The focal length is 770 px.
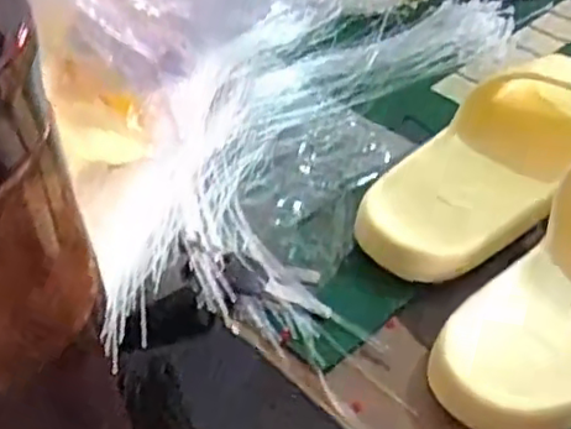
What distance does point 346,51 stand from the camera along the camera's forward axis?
23.34 inches

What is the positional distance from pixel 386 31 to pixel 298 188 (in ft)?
0.613

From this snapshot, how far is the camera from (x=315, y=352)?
1.322 ft

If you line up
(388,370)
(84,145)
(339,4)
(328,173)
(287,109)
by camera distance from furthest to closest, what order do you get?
(339,4), (287,109), (328,173), (84,145), (388,370)

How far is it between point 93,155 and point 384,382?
0.687 feet

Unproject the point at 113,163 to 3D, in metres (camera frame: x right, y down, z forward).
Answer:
(-0.100, -0.029, 0.450)

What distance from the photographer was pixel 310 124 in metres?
0.531

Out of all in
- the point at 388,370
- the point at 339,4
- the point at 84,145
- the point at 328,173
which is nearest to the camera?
the point at 388,370

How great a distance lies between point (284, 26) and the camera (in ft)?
2.022

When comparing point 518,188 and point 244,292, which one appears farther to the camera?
point 518,188

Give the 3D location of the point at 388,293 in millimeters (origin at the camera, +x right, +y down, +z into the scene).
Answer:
(58, 44, 428)

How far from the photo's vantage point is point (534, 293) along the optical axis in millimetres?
410

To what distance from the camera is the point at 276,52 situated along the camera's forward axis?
0.600m

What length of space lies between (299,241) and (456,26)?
249mm

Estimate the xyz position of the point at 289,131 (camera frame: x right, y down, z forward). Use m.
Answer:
(0.003, -0.056, 0.522)

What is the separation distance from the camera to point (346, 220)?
461mm

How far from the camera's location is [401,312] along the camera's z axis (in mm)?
419

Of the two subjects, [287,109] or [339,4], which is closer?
[287,109]

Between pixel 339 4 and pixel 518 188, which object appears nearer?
pixel 518 188

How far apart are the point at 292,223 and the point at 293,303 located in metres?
0.062

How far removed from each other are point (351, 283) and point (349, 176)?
7.8cm

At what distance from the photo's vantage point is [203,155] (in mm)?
486

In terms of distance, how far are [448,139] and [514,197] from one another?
0.183 ft
